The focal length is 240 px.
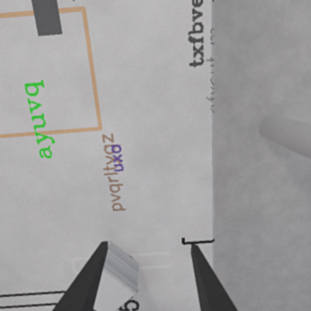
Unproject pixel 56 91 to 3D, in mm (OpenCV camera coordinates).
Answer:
(-63, -41, 154)

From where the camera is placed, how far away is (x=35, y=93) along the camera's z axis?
15.4cm

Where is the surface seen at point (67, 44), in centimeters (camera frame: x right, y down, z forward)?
(-5.3, -6.8, 14.6)

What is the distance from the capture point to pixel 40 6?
14.1cm

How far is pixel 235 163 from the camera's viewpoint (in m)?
0.930

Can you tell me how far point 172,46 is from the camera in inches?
5.81

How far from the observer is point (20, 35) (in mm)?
145

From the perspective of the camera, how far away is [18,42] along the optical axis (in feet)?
0.478

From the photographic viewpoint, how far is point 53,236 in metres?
0.183

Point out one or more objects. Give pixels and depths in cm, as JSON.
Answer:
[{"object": "block", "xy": [116, 281], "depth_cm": 15.8}]

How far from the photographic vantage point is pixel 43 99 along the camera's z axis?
0.155m
